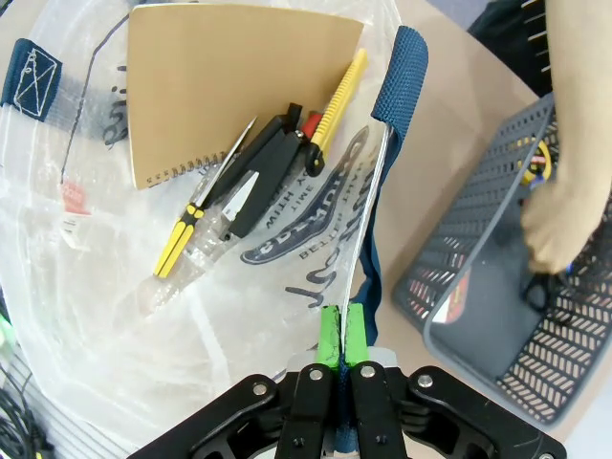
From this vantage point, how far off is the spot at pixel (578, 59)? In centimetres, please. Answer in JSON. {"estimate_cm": 20.7}
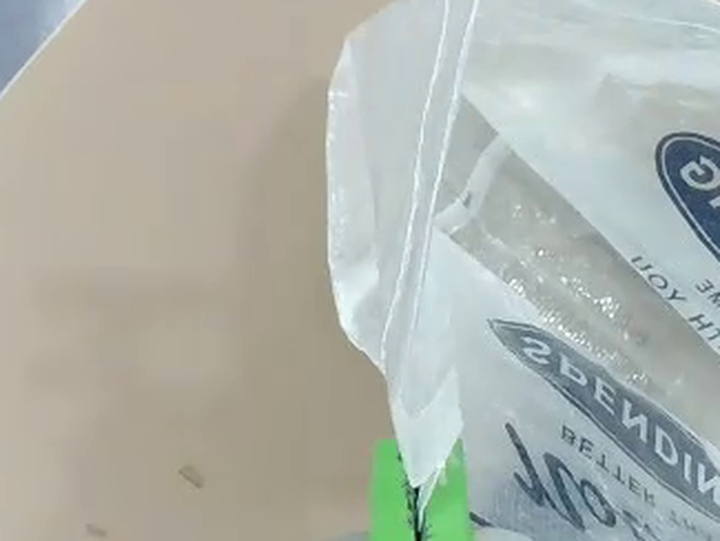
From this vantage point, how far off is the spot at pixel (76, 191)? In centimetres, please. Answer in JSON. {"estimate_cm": 36.3}
